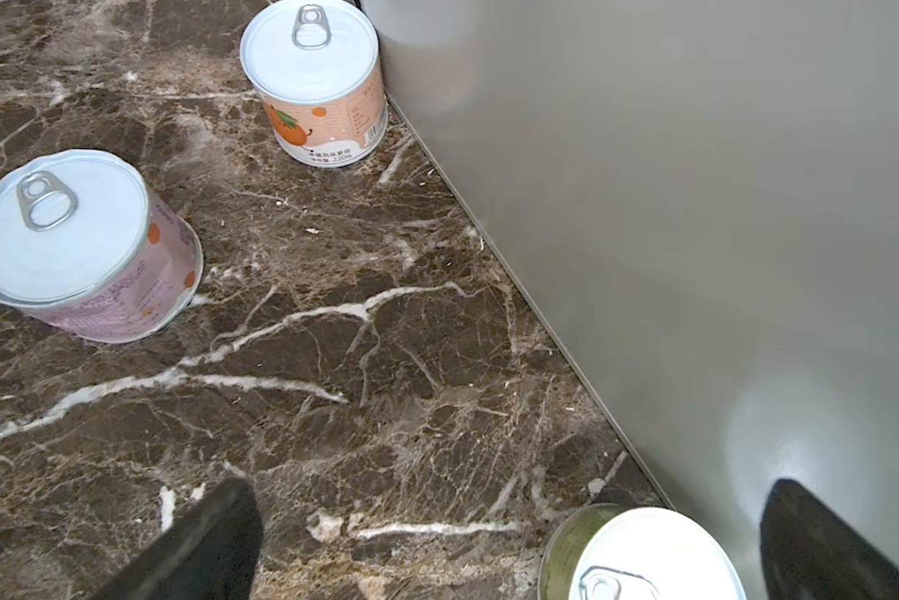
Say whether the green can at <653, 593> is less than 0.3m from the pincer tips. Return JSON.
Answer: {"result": true}
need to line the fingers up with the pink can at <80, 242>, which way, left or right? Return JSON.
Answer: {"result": "left"}
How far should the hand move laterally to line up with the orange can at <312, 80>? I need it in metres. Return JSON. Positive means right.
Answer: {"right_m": -0.105}
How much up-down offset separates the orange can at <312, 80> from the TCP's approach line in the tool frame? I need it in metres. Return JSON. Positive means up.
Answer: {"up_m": 0.028}
